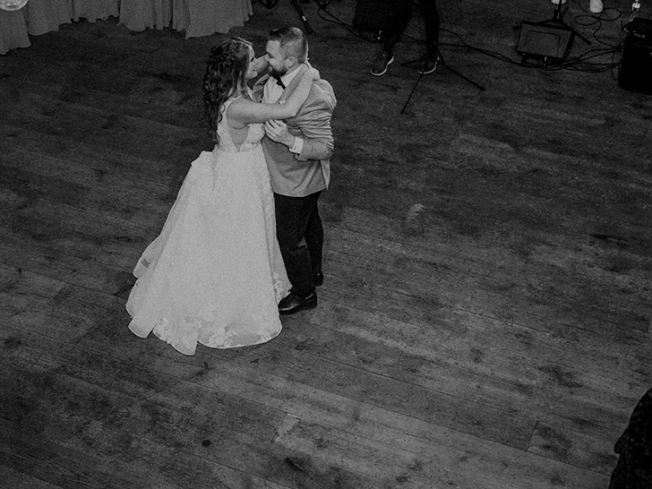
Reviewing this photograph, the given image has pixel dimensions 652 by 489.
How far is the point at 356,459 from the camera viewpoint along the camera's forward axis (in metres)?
4.93

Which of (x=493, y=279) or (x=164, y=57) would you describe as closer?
(x=493, y=279)

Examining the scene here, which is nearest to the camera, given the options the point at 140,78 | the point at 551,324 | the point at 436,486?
the point at 436,486

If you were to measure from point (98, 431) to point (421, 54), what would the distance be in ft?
14.3

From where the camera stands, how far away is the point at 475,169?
6912 millimetres

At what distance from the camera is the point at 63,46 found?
8.34 m

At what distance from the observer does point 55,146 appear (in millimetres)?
7124

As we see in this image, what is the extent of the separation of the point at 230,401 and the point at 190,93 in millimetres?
3173

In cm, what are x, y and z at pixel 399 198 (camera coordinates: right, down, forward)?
(46, -29, 662)

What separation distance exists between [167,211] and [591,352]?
2620 mm

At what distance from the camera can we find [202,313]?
5.48m

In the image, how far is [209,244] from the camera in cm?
534

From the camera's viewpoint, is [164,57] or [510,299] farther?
[164,57]

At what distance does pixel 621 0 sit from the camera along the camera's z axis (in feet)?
29.6

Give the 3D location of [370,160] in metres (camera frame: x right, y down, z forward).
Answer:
(0.29, -0.55, 6.96)

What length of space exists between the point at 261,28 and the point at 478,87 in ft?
6.34

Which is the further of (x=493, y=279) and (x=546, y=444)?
(x=493, y=279)

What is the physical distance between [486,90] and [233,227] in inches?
124

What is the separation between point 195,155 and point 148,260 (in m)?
1.35

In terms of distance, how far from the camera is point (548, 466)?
4.94 meters

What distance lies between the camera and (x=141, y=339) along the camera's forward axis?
5581 mm

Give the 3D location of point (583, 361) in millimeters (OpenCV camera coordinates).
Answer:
(1285, 582, 5498)

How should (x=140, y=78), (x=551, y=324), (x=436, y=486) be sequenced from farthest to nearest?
(x=140, y=78), (x=551, y=324), (x=436, y=486)
